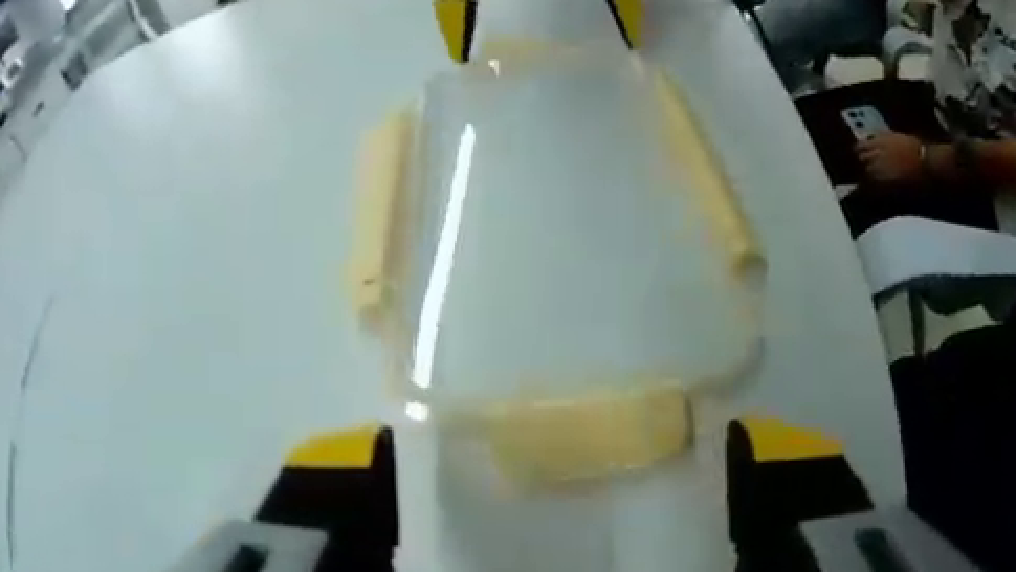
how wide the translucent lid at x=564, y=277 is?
14.2 centimetres
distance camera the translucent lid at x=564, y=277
17.6 centimetres
